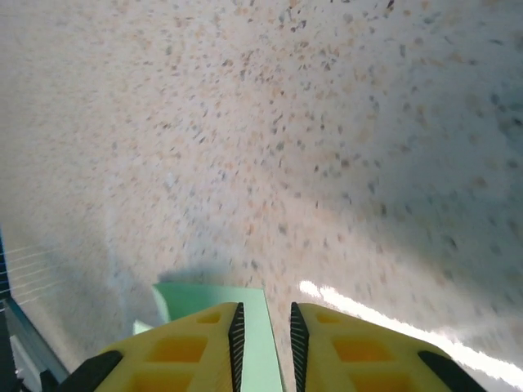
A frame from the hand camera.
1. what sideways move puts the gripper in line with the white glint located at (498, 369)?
I'd say 6.9 cm to the right.
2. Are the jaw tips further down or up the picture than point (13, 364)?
The jaw tips are further up in the picture.
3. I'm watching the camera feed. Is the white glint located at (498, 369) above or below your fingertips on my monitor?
The white glint located at (498, 369) appears below the fingertips in the photo.
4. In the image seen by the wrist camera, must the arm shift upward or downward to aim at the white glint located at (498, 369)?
Down from the camera's view.
